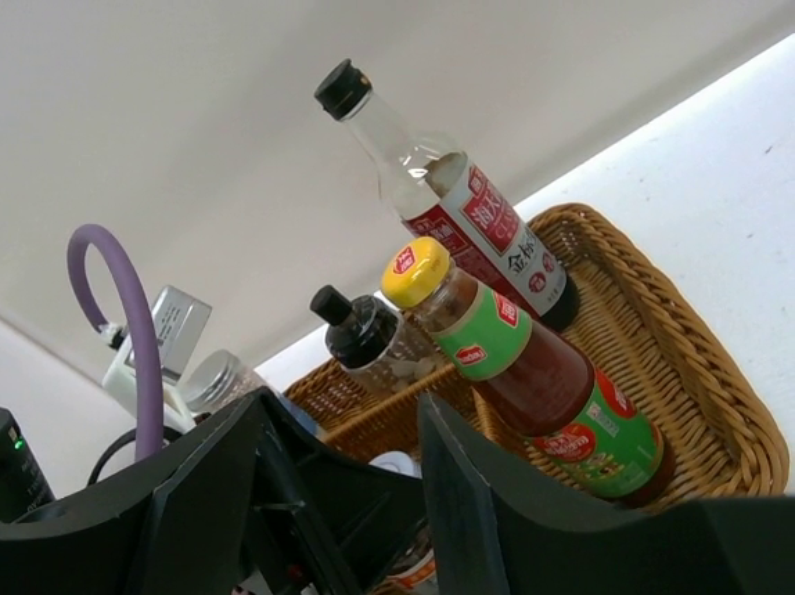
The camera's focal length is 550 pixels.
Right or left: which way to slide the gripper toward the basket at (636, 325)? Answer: right
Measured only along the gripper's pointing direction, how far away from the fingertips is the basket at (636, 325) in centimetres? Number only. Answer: 16.1
